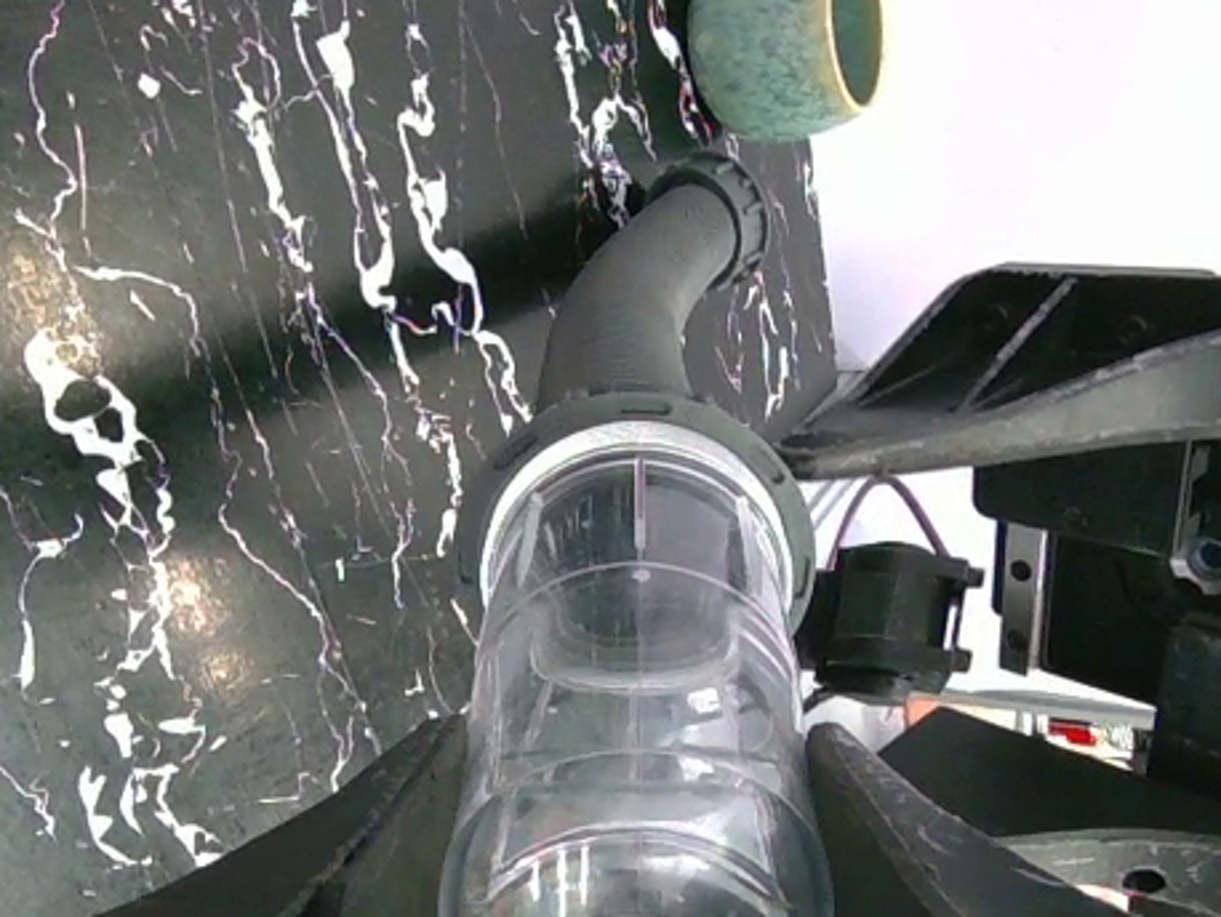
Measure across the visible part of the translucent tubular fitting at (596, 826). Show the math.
Real size ≈ 4.1 cm
Opposite edges: (461, 824), (815, 830)
Size in pixels = √((815 - 461)² + (830 - 824)²) = 354 px
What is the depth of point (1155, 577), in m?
0.244
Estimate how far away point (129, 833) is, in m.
0.321
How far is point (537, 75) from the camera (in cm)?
46.2
